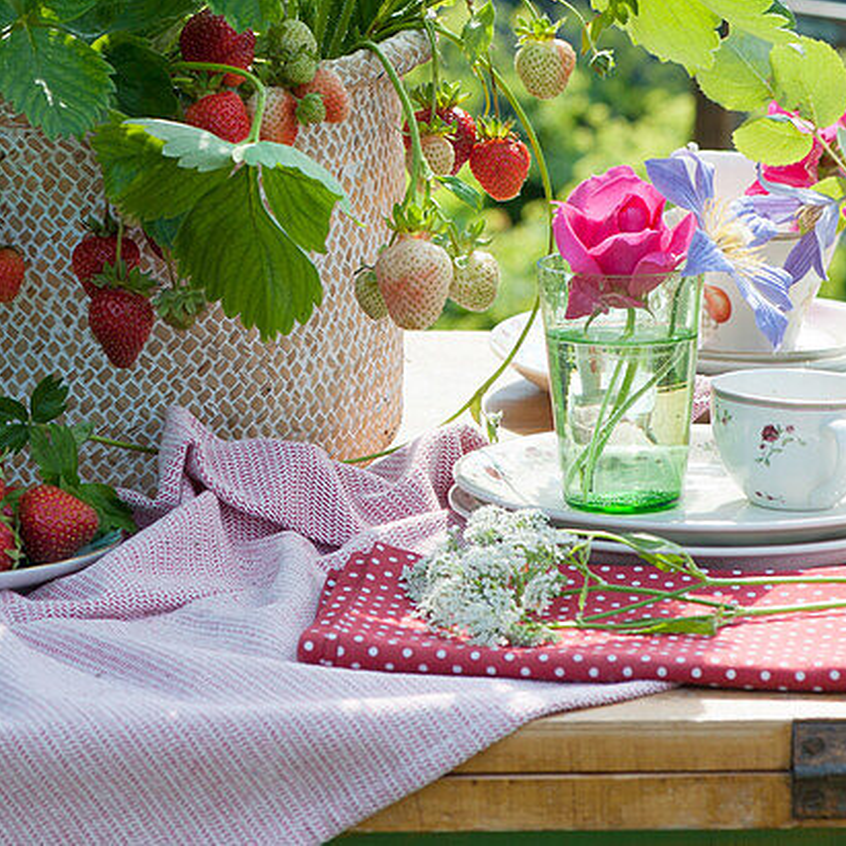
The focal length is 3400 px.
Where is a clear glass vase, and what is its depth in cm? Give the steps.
Location: (622, 381)
Edge pixels: (614, 276), (628, 509)
Span in the image = √((628 - 614)² + (509 - 276)²) = 233 px
Real span ≈ 10.4 cm
Depth = focal length × real span / span in the image = 3400 × 10.4 / 233 = 151.8 cm
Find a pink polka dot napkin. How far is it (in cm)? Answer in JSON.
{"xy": [595, 657], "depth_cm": 137.8}
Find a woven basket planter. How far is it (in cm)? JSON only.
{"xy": [48, 311], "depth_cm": 155.6}
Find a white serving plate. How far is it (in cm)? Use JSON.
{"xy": [705, 495], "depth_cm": 154.3}
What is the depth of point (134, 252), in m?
1.50
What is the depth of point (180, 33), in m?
1.54
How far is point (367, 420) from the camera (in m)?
1.64
